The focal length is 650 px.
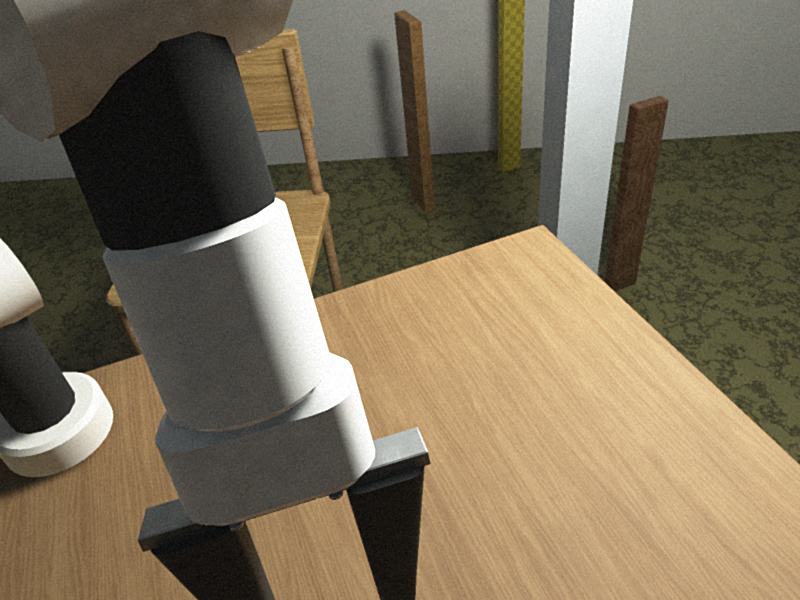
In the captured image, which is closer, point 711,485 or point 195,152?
point 195,152

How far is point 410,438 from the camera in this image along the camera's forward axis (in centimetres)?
23.7

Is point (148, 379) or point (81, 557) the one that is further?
point (148, 379)

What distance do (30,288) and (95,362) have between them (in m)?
1.60

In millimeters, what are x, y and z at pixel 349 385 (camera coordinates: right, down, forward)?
(-16, 28, 211)

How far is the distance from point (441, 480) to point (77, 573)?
0.865 ft

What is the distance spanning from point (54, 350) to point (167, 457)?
201.1 centimetres

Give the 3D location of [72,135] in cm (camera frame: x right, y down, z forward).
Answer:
(-8.3, -4.2, 16.4)

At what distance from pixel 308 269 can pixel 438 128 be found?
4.594 feet

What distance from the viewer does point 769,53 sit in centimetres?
233.7

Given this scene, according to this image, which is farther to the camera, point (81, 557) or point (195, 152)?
point (81, 557)

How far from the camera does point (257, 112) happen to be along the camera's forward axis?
148.5 centimetres

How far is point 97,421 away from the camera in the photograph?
0.53 metres

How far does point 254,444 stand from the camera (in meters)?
0.20

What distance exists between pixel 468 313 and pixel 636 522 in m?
0.24

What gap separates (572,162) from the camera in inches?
51.69

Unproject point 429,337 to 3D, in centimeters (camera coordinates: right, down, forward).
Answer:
(2.7, 3.5, 59.8)

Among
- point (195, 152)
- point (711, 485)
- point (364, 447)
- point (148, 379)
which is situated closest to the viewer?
point (195, 152)

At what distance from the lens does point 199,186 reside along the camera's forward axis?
16.8 centimetres

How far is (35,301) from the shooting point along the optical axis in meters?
0.46

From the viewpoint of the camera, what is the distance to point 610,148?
52.32 inches

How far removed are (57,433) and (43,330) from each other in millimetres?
1752

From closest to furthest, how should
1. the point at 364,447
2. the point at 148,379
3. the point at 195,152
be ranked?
the point at 195,152 → the point at 364,447 → the point at 148,379
